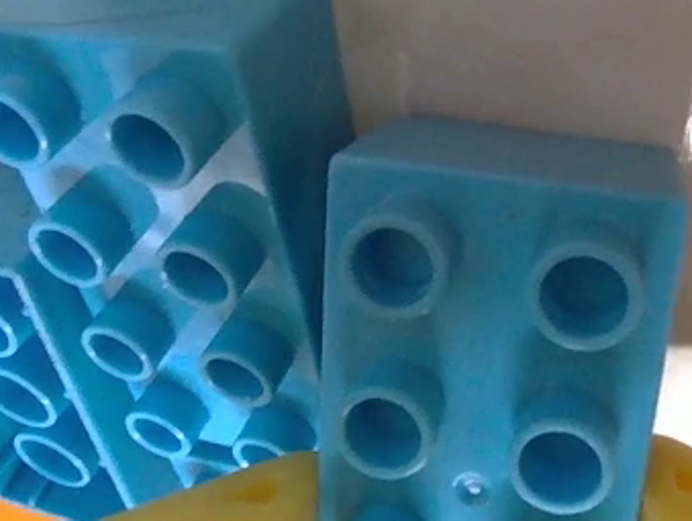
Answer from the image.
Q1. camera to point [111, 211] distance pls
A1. 8.9 centimeters

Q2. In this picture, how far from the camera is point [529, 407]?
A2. 7.0 centimeters

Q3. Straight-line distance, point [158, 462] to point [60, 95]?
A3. 6.7 centimeters

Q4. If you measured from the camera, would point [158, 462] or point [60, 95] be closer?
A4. Point [60, 95]

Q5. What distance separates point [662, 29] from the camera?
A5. 7.1 centimeters

